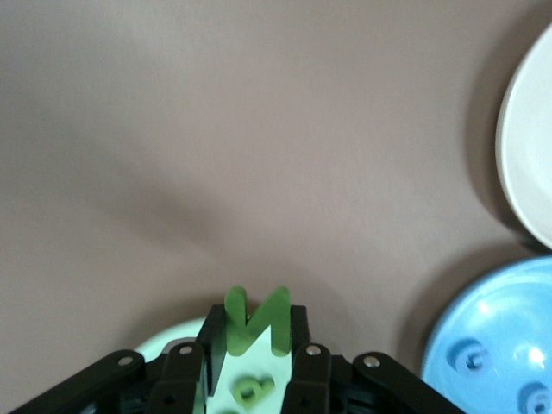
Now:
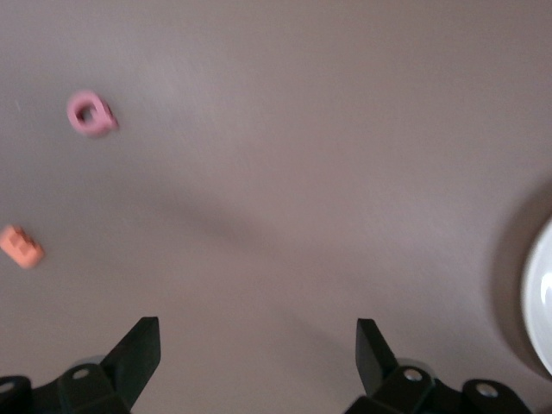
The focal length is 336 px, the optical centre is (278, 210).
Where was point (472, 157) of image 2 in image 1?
out of view
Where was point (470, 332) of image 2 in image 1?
[436, 153]
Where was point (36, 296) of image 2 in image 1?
out of view
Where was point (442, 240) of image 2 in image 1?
[432, 35]
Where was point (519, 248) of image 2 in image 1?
[508, 65]
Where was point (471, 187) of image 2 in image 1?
out of view
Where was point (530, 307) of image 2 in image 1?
[505, 126]
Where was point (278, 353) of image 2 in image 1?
[215, 138]
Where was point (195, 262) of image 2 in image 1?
out of view
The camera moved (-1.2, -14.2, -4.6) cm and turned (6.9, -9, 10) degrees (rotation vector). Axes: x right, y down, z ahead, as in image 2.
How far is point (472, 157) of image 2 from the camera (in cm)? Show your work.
Match in image 1: out of view, so can't triangulate
Depth ≈ 27.2 cm
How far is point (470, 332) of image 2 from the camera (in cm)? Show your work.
Match in image 1: (436, 153)
Lens distortion: small
Without the rotation = (436, 153) rotated by (-6.9, 9, -10) degrees = (492, 158)
Disparity in y = 158 - 332 = -174 px
Pixels from centre = 158 - 210 = -52 px
Depth = (focal length × move down - pixels from centre × move ahead) / disparity = (336 × (-14.2) - (-52) × (-4.6)) / (-174) = (-4771.2 - 239.2) / (-174) = -5010.4 / (-174) = 28.8 cm
